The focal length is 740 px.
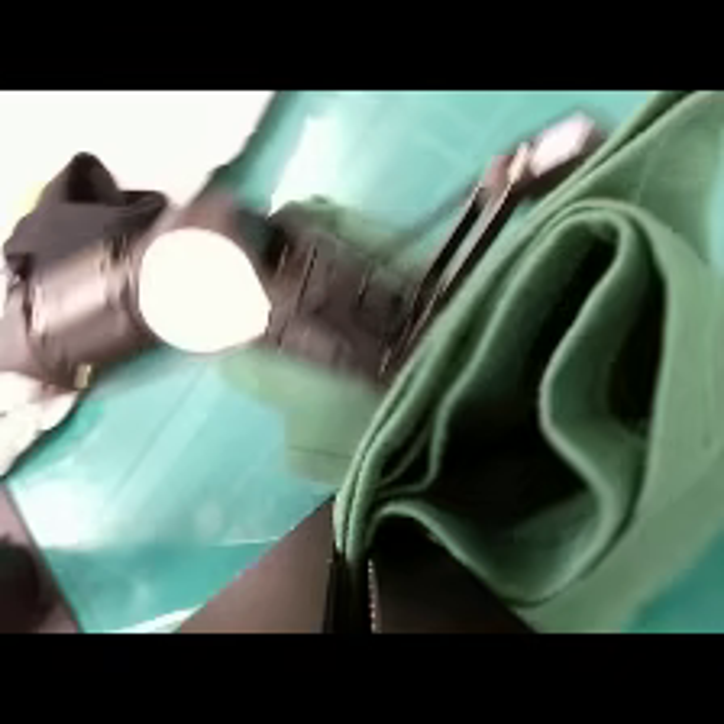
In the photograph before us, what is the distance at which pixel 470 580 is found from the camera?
12.1 cm

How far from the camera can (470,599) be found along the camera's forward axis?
114mm
